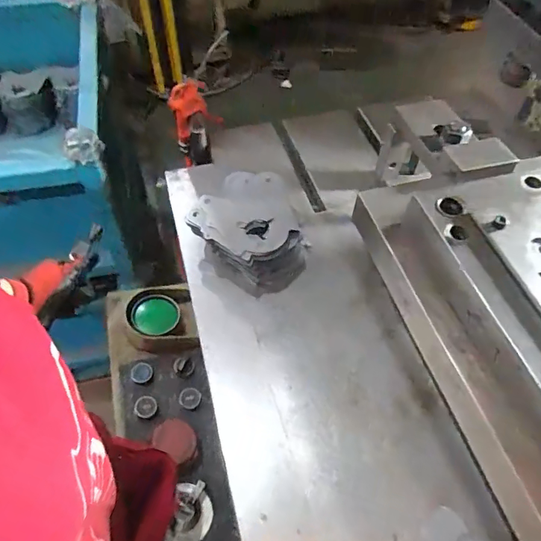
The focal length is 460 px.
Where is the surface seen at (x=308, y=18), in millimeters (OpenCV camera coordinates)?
(190, -1248, 2264)

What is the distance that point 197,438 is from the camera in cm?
60.4

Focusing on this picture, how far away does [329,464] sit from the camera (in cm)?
52.2

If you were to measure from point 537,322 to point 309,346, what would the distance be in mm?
280

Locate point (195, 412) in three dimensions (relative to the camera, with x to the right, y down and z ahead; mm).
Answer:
(-102, 193, 618)

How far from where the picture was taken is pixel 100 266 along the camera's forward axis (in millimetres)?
1012

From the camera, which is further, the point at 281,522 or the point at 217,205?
the point at 217,205

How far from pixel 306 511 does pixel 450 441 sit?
0.182 metres

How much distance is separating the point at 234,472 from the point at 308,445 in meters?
0.090

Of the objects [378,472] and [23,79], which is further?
[23,79]

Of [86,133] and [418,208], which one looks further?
[86,133]

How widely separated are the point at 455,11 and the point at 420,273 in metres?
2.415

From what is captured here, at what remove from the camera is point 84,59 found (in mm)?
1075

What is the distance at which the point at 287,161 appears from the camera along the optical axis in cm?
79.6

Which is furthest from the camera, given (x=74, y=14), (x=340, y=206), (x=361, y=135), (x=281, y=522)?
(x=74, y=14)

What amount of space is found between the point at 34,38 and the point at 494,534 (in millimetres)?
1359

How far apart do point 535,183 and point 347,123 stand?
1.445 ft

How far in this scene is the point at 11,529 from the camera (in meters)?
0.211

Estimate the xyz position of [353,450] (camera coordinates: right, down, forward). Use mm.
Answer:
(97, 210, 532)

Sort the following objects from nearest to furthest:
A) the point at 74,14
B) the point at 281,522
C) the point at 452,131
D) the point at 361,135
the point at 281,522 → the point at 452,131 → the point at 361,135 → the point at 74,14

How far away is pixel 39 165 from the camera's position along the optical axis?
4.029 feet

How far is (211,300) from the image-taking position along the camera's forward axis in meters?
0.633

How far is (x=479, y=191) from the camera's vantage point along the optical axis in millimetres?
501
